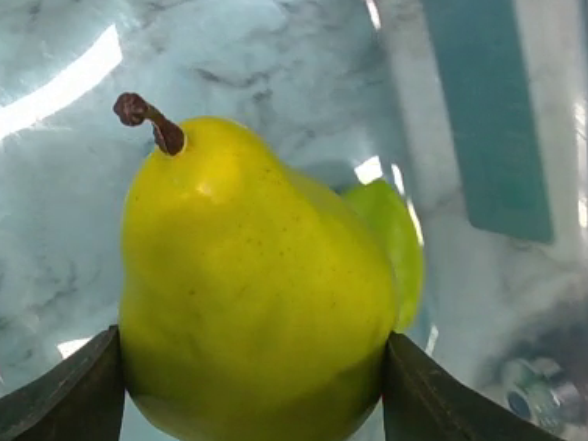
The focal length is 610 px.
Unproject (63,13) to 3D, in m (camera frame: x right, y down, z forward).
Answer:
(-0.082, -0.073, 0.220)

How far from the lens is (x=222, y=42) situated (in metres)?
0.23

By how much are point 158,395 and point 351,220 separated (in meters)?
0.06

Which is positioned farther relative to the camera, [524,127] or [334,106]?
[334,106]

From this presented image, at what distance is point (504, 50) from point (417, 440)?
123mm

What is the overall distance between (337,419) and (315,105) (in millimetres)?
141

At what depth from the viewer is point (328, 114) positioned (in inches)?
9.65

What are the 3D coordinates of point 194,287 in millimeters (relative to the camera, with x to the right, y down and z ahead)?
(-19, 13, 113)

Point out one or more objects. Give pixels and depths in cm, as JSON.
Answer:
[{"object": "yellow-green pear", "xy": [248, 312], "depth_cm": 11.6}]

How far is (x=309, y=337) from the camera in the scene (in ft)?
0.40

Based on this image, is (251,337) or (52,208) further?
(52,208)

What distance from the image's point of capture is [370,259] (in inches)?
5.26

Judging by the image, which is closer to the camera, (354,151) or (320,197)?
(320,197)

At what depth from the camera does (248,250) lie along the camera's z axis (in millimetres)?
112

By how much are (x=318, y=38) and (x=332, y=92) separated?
0.02 meters

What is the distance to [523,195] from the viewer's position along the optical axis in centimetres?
19.8

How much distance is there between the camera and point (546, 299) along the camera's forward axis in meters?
0.28

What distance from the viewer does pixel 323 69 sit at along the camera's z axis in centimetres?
24.1
